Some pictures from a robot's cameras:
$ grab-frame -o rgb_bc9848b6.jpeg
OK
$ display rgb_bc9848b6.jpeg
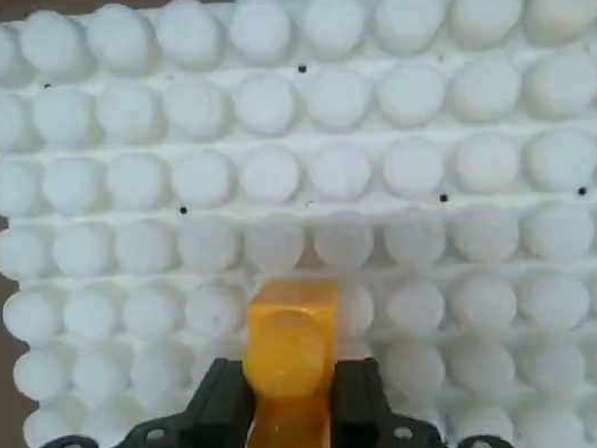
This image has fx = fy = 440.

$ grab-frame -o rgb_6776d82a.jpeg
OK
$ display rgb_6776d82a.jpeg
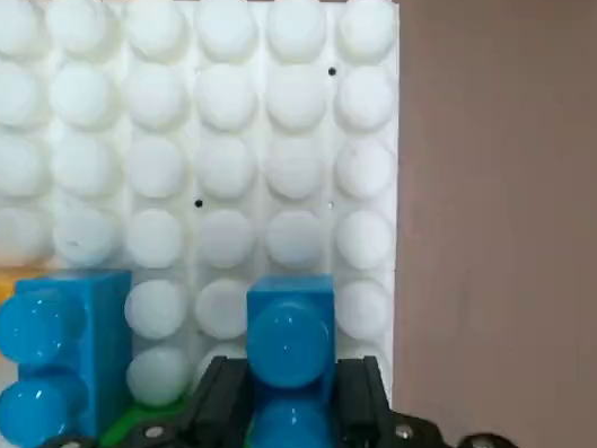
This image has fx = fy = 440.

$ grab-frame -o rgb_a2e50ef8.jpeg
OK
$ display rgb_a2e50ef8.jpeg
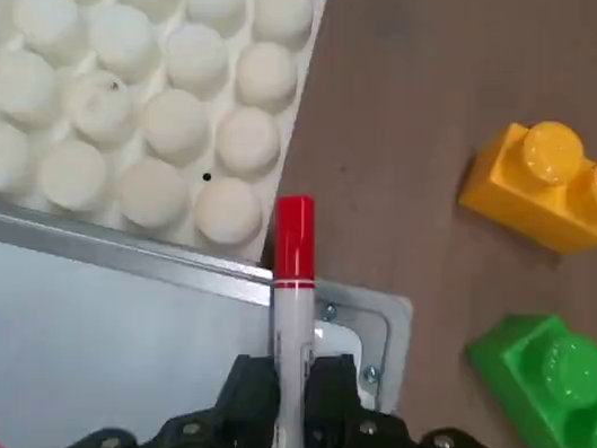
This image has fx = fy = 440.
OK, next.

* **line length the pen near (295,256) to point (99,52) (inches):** 4.9
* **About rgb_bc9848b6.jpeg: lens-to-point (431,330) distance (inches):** 7.7
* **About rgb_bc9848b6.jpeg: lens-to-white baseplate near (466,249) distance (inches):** 7.4
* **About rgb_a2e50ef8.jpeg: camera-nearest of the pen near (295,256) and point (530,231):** pen near (295,256)
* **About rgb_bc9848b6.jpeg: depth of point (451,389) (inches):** 8.0
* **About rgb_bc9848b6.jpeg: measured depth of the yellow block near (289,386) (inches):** 4.8
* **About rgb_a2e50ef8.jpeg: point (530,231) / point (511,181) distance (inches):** 1.6
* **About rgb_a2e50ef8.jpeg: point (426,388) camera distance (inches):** 7.9
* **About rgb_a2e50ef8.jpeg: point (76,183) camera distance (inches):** 6.9
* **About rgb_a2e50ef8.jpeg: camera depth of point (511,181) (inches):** 7.2
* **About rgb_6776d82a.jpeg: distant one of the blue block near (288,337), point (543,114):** point (543,114)
